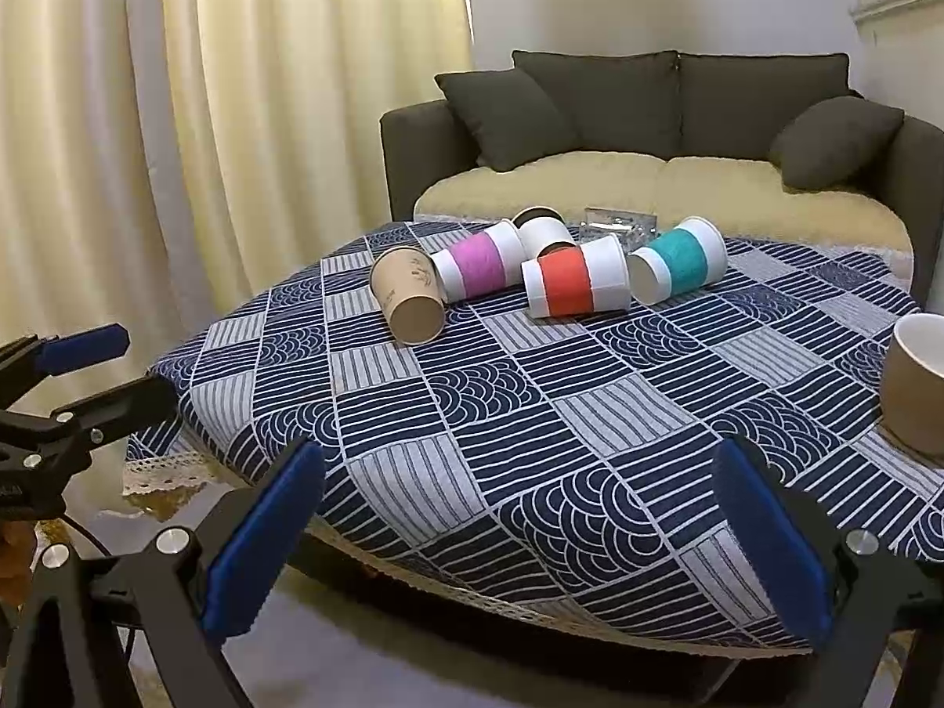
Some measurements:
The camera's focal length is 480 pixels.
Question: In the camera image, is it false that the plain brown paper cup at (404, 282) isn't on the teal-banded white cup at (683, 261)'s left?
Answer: Yes

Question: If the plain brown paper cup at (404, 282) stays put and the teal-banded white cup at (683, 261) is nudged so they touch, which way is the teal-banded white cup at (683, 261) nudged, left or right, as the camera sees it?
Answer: Left

